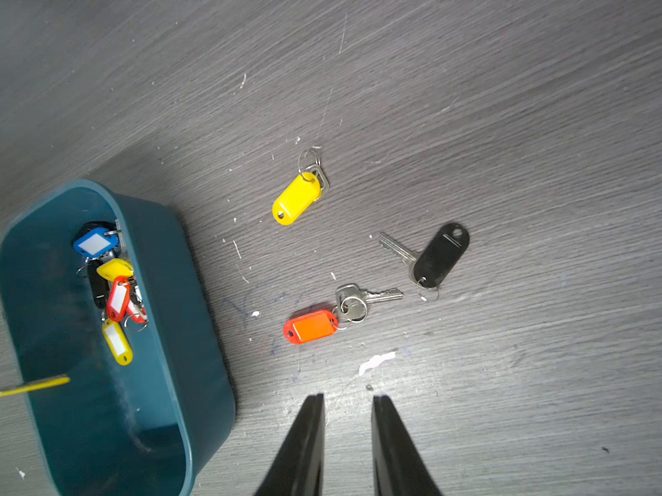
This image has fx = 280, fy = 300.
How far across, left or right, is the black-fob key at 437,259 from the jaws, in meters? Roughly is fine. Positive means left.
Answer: -0.06
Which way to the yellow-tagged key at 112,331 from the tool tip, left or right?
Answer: left
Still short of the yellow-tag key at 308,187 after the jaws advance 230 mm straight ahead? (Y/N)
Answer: N
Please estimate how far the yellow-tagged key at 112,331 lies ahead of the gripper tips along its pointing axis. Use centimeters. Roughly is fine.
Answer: 16
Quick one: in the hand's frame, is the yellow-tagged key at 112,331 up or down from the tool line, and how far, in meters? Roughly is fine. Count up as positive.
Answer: -0.11
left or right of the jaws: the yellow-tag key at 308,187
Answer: left
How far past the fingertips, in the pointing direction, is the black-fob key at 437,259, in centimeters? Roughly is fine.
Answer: 12
